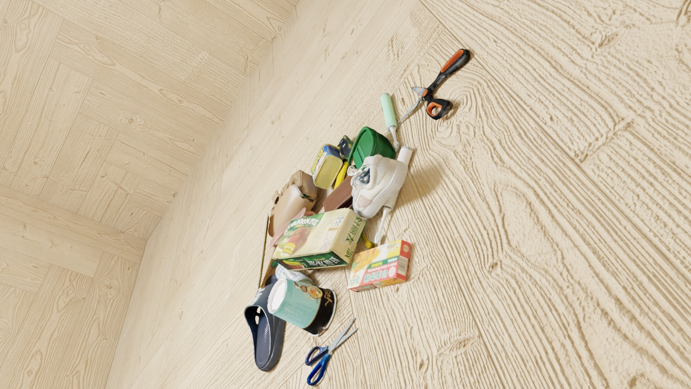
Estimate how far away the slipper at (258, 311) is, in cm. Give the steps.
Edges: (274, 274), (264, 371)
Actual size across the line of sight ≈ 24.5 cm
Size in pixels = √((274 − 264)² + (371 − 274)²) = 98 px
Focal length ≈ 500 px
Distance = focal length × actual size / size in pixels = 500 × 24.5 / 98 = 125.0 cm
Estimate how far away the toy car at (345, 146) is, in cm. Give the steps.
Edges: (351, 140), (341, 157)
Actual size across the line of sight ≈ 5.2 cm
Size in pixels = √((351 − 341)² + (157 − 140)²) = 20 px
Distance = focal length × actual size / size in pixels = 500 × 5.2 / 20 = 130.0 cm
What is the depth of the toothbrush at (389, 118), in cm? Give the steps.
Edges: (384, 92), (397, 150)
Actual size across the line of sight ≈ 14.1 cm
Size in pixels = √((397 − 384)² + (150 − 92)²) = 59 px
Distance = focal length × actual size / size in pixels = 500 × 14.1 / 59 = 119.5 cm
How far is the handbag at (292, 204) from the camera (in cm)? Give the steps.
Edges: (314, 183), (268, 233)
Actual size across the line of sight ≈ 19.0 cm
Size in pixels = √((314 − 268)² + (233 − 183)²) = 68 px
Distance = focal length × actual size / size in pixels = 500 × 19.0 / 68 = 139.7 cm
